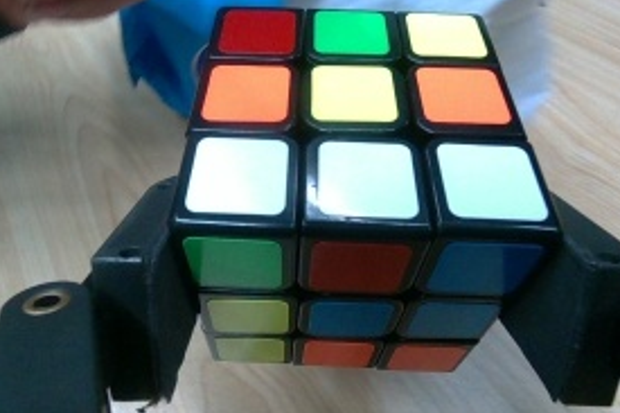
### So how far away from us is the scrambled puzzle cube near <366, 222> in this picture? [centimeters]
Approximately 7 centimeters.

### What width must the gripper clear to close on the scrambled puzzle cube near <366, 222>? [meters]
Around 0.06 meters, I'd say.

